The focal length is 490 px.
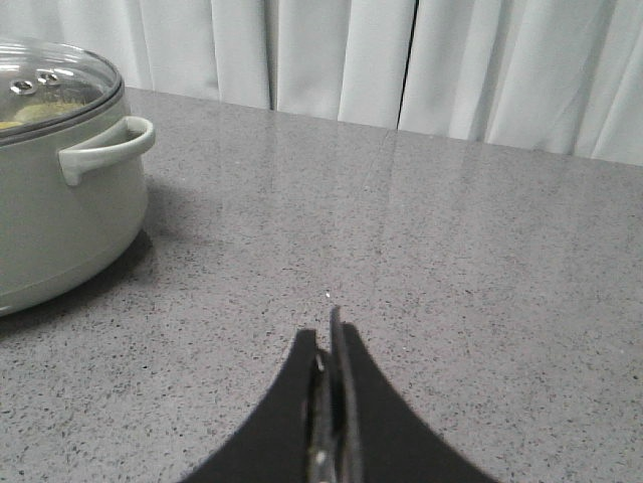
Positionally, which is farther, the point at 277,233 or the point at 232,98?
the point at 232,98

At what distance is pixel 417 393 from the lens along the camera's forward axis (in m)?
0.322

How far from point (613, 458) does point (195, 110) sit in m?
0.659

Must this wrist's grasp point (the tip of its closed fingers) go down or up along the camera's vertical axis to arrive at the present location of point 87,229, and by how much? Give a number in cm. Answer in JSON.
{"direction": "up", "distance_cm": 3.2}

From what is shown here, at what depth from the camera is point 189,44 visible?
768mm

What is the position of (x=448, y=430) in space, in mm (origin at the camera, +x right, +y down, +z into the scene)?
(78, 120, 300)

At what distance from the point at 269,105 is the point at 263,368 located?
0.535 meters

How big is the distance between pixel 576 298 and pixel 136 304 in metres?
0.356

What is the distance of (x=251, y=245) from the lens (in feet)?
1.486

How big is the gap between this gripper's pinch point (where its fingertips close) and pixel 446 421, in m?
0.220

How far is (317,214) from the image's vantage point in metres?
0.509

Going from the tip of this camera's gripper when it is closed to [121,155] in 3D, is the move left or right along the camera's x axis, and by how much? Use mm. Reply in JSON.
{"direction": "left", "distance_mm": 132}

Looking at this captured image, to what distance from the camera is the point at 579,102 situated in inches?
25.65

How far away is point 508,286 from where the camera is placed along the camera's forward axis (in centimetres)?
42.6

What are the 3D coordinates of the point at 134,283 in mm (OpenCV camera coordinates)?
(-147, 42, 397)

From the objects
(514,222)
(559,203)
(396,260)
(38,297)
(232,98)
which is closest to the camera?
(38,297)

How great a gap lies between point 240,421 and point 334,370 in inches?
8.85

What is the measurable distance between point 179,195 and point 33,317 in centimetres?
20.1

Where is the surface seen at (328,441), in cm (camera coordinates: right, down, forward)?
(0.2, 4.1, 9.8)

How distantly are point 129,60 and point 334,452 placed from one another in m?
0.840

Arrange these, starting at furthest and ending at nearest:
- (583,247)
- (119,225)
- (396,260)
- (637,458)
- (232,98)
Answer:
(232,98), (583,247), (396,260), (119,225), (637,458)

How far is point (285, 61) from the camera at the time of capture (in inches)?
29.03

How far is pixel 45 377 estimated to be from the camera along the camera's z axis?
1.031 ft

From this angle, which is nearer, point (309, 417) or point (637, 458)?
point (309, 417)

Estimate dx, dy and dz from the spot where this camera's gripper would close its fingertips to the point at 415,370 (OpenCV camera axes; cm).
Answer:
(6.3, 6.4, 22.1)

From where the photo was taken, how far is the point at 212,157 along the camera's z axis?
24.00 inches

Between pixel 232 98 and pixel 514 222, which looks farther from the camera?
pixel 232 98
